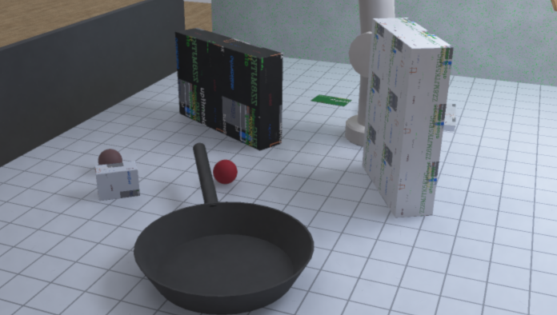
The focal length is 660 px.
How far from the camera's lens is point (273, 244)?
3.126ft

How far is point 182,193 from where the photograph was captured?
110.9 centimetres

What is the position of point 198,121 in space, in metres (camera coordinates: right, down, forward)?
(-0.174, -0.078, 1.415)

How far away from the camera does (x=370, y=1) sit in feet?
3.970

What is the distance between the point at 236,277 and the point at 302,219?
0.193m

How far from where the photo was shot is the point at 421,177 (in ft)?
3.327

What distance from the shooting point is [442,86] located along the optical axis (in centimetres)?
95.8

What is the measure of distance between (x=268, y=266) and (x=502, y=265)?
1.075ft

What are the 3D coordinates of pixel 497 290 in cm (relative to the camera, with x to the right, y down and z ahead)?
(28.7, 17.5, 86.1)

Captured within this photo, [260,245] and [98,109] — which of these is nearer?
[260,245]

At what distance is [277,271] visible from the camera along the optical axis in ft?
2.915

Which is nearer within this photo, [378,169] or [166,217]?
[166,217]

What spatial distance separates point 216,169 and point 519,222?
0.499 metres

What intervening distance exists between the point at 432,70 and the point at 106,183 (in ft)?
1.781

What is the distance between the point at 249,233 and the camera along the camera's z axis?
0.974 metres

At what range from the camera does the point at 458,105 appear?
1533mm
